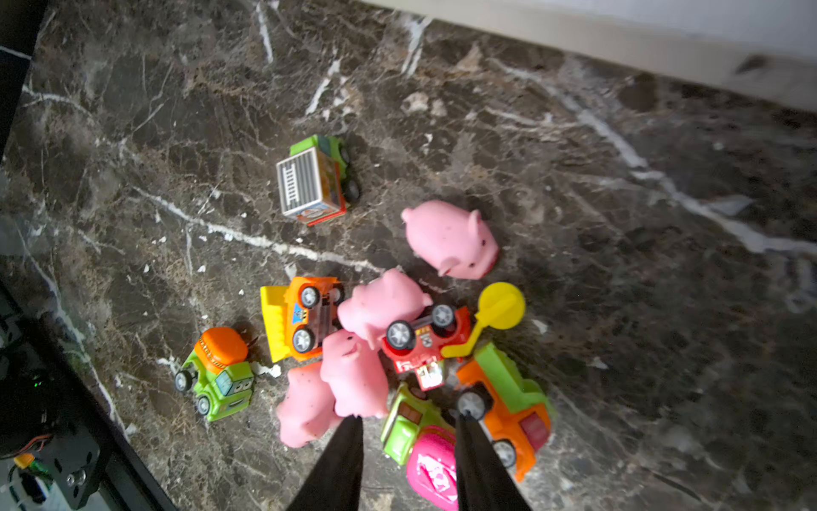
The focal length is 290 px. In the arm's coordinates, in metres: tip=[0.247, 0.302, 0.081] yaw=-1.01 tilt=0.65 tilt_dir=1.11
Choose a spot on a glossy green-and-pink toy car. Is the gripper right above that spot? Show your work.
Glossy green-and-pink toy car: pixel (404, 429)
Spot straight below the gripper: (442, 381)
Error right in the picture: about -0.016 m
Error up in the picture: about -0.020 m
Picture right, in the arm's axes = (cos(yaw), sin(yaw)) = (cos(-1.01), sin(-1.01)) = (0.532, -0.847)
Picture up, in the arm's axes = (-sin(yaw), cos(yaw)) = (0.847, 0.532)
Move = error right * picture right + error up * picture up = -0.016 * (0.532, -0.847) + (-0.020) * (0.847, 0.532) = (-0.025, 0.003) m
Goal = tip + move = (0.247, 0.302) + (-0.025, 0.003) = (0.222, 0.305) m
Length of the move = sqrt((-0.025)^2 + 0.003^2) = 0.025 m
Lined up (within 0.02 m)? 0.025 >= 0.02, so no
